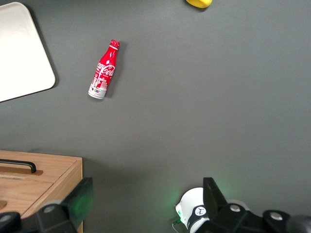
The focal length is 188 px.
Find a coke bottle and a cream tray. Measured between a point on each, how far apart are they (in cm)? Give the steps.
Coke bottle: pixel (104, 70), depth ≈ 58.3 cm
Cream tray: pixel (19, 53), depth ≈ 60.9 cm
Difference across the image ≈ 29.5 cm
Depth difference = 60.9 - 58.3 = 2.6 cm
Total distance = √(difference across the image² + depth difference²) = √(29.5² + 2.6²) = 29.6 cm
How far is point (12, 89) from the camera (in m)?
0.64
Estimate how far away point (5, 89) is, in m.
0.64
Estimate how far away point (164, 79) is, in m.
0.63
